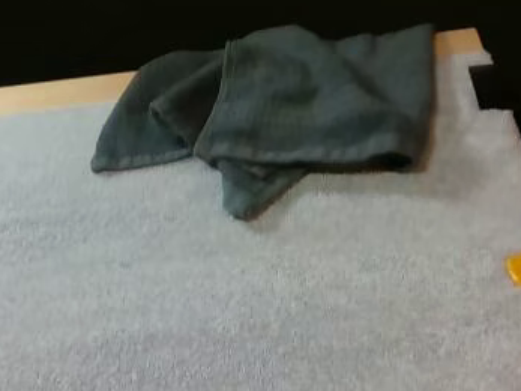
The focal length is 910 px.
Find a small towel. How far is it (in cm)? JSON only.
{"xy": [283, 106], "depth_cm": 71.8}
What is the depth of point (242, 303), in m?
0.626
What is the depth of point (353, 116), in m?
0.693
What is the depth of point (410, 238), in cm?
64.6
